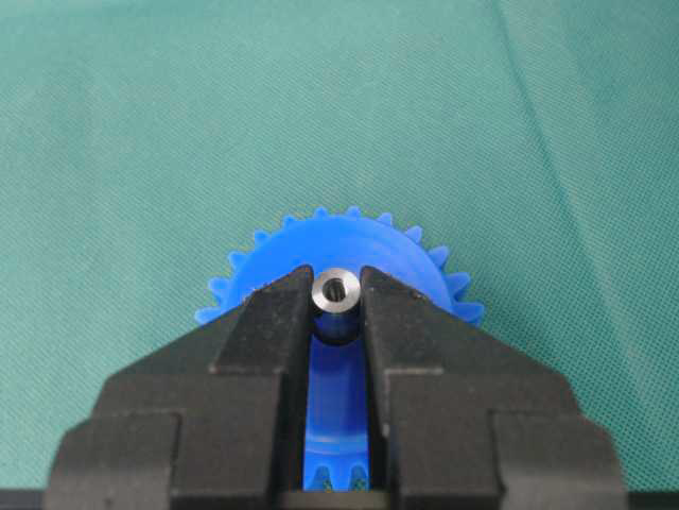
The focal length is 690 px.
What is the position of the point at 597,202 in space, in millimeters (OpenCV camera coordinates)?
(87, -21, 230)

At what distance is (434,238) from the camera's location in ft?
0.74

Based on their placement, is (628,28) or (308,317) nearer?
(308,317)

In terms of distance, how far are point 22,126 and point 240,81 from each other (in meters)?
0.08

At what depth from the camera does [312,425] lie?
6.24 inches

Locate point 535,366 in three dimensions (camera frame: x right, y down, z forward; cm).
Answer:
(2.9, 1.4, 9.9)

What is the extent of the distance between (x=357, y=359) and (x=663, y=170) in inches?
5.54

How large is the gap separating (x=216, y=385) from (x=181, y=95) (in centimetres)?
18.4

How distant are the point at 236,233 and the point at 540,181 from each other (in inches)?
4.10

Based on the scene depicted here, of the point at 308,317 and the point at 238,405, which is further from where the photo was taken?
the point at 308,317

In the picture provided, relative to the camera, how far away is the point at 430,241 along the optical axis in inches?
8.91

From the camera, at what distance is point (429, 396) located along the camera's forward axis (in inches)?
3.54

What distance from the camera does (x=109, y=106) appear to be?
0.828 feet

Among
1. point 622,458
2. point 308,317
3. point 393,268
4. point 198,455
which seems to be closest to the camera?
point 198,455

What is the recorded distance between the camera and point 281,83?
0.25 metres

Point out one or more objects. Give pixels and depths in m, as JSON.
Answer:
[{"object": "shaft", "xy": [336, 290], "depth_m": 0.146}]

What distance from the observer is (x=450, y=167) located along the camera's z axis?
0.24m

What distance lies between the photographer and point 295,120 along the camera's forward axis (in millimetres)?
247
